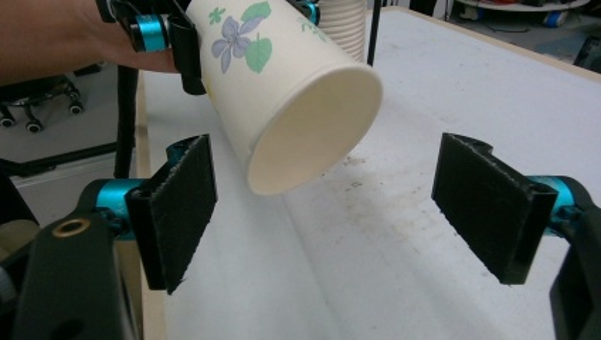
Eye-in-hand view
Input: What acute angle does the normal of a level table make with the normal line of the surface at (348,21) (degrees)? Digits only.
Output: 85
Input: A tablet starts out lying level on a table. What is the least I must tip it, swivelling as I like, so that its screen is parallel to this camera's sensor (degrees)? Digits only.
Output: 49
